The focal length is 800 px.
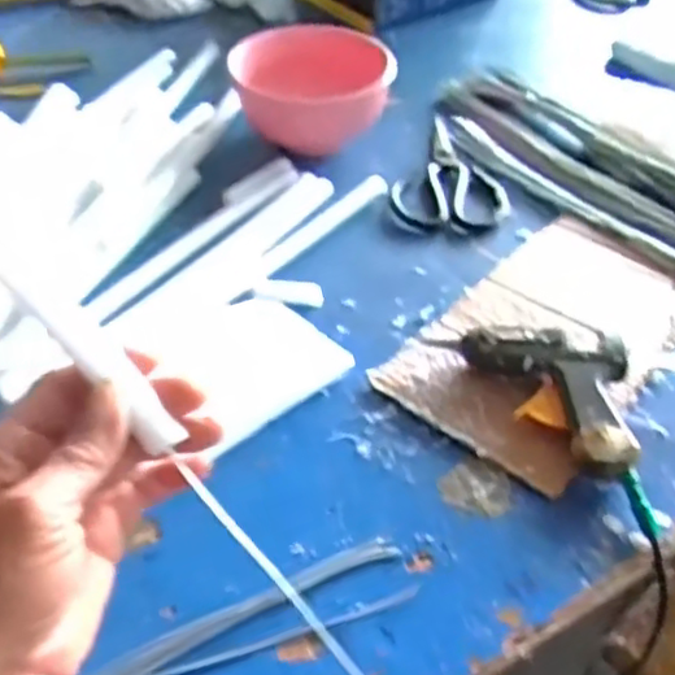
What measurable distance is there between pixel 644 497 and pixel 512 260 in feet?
0.80

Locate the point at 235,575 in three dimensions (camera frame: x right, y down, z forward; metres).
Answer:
(-0.058, 0.135, 0.450)

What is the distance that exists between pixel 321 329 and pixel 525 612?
0.25m

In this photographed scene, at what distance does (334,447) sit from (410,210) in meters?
0.26

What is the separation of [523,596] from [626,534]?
0.252 ft

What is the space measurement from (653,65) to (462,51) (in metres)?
0.20

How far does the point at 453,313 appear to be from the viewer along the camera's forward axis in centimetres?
61.0

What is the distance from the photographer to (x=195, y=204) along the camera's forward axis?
68.1cm

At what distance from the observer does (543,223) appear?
693 millimetres

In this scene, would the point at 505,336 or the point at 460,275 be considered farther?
the point at 460,275

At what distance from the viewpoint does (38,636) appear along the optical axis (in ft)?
0.85

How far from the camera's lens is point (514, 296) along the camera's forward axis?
2.038ft

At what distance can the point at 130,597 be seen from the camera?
0.45 m

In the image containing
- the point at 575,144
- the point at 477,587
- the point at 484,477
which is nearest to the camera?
the point at 477,587

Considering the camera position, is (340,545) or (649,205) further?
(649,205)

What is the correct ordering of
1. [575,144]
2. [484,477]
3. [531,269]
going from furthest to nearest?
[575,144] > [531,269] > [484,477]

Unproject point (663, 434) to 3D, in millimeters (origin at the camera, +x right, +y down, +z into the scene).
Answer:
(214, 64, 527)

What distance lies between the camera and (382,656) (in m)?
0.42

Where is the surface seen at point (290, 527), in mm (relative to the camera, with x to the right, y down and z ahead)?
(-28, 113, 474)

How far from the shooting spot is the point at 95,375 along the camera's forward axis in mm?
298

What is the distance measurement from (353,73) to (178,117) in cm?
17.5

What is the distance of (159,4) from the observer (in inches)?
38.02

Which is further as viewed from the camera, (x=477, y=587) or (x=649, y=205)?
(x=649, y=205)
